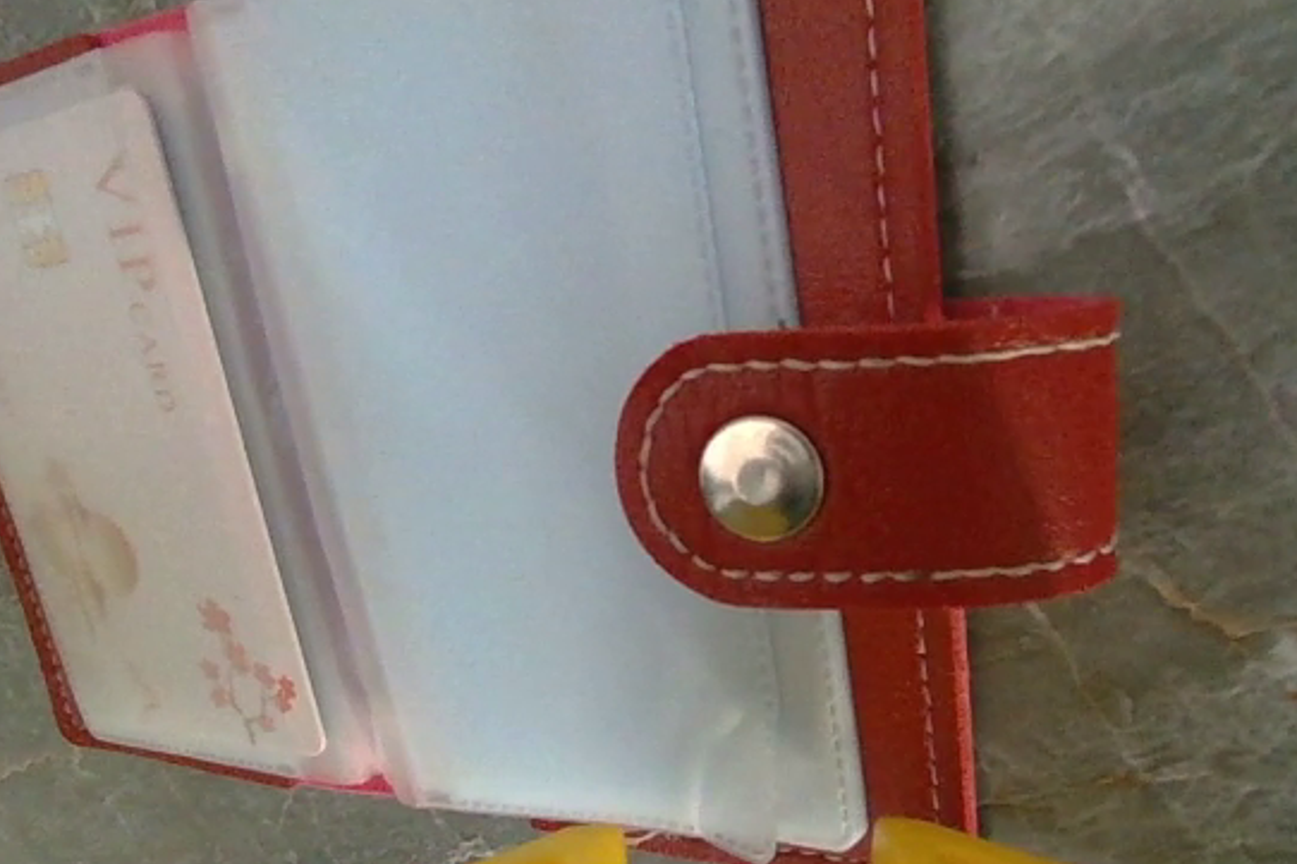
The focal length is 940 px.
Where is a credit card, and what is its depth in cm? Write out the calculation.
Position in the image: (135, 422)
Opposite edges: (12, 129), (235, 766)
Size in the image = √((235 − 12)² + (766 − 129)²) = 675 px
Real size ≈ 9.0 cm
Distance = focal length × real size ÷ size in the image = 940 × 9.0 ÷ 675 = 12.5 cm
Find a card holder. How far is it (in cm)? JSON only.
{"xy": [841, 183], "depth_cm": 7.9}
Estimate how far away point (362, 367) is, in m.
0.108
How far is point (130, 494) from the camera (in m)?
0.129
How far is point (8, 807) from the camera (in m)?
0.201
